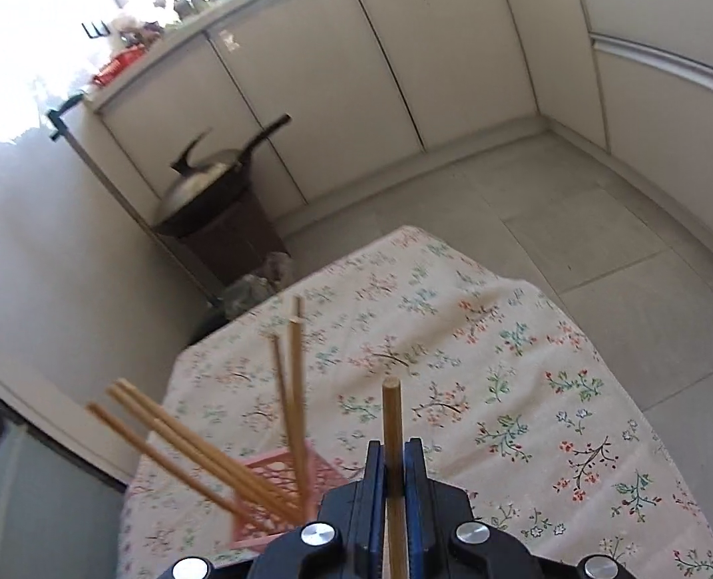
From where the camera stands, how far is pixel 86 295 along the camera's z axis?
76.1cm

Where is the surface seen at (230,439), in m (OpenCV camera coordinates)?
(-0.158, 0.177, 0.460)

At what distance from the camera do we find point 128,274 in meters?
0.936

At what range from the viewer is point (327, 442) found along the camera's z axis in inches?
15.81

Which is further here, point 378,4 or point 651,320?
point 378,4

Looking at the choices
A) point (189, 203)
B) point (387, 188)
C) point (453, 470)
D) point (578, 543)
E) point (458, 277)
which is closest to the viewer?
point (578, 543)

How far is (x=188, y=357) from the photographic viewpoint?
0.648m

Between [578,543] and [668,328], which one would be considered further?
[668,328]

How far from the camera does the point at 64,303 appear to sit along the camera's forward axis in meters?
0.687

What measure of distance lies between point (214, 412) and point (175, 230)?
0.617 m

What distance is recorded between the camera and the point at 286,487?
0.303 meters

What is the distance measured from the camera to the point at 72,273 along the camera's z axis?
740 millimetres

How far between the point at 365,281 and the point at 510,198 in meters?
0.660

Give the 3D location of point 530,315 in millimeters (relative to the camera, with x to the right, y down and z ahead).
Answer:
(183, 23, 406)

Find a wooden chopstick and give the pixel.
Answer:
(393,427)

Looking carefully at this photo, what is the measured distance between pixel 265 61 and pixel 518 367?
1.046 metres

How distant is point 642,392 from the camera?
51.9 centimetres

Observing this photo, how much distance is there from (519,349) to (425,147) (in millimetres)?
993
